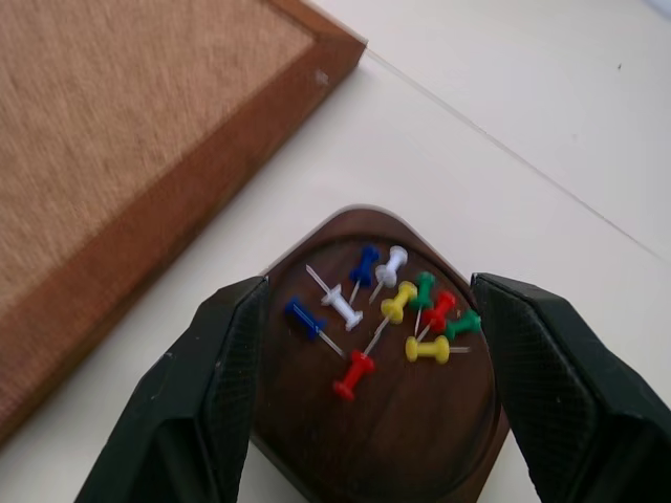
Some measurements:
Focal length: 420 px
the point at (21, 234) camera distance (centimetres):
11.0
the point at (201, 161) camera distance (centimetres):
14.0
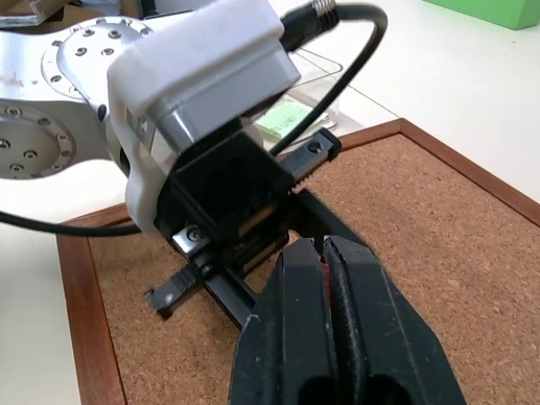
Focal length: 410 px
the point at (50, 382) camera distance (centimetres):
19.5
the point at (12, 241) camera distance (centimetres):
27.0
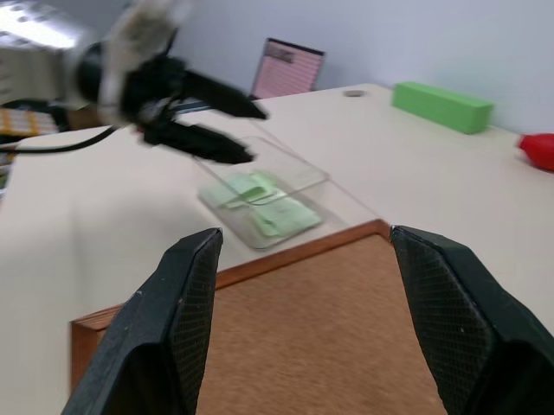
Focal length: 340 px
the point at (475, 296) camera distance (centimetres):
6.3
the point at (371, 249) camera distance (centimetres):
31.3
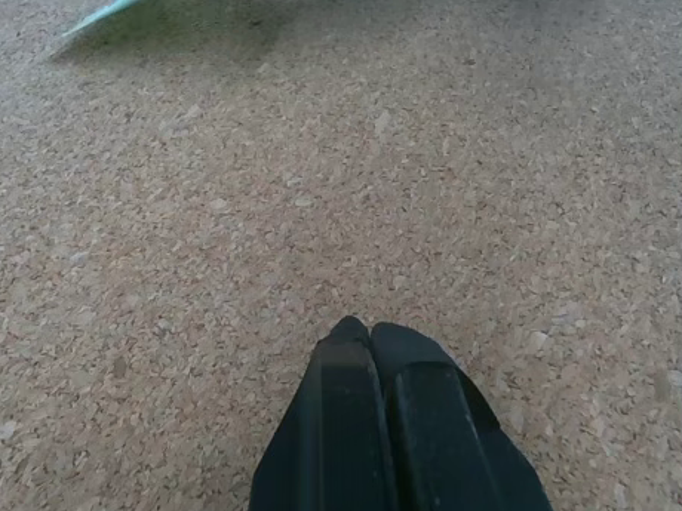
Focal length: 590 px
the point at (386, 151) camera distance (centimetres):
13.9
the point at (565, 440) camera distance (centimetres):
9.4
